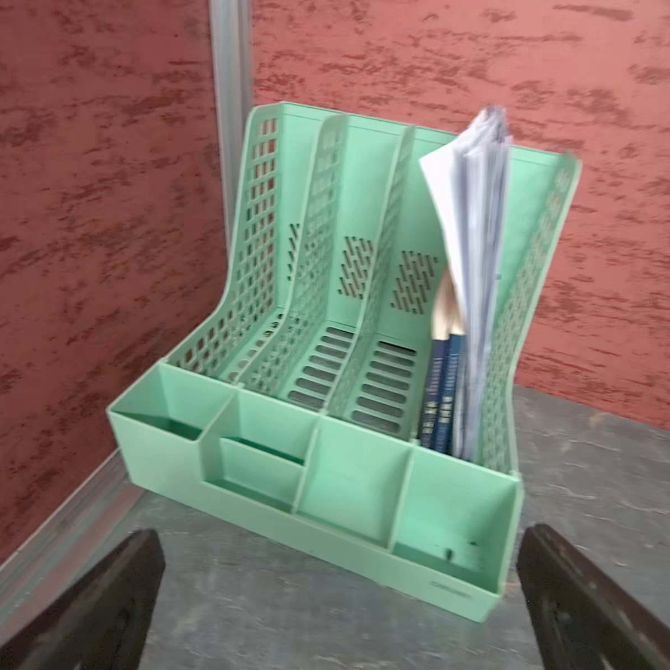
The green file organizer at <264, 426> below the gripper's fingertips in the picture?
No.
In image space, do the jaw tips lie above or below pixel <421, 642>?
Above.
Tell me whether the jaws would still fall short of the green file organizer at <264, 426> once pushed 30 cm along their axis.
No.
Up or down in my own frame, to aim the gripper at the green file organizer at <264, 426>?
Down.
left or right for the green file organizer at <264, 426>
left
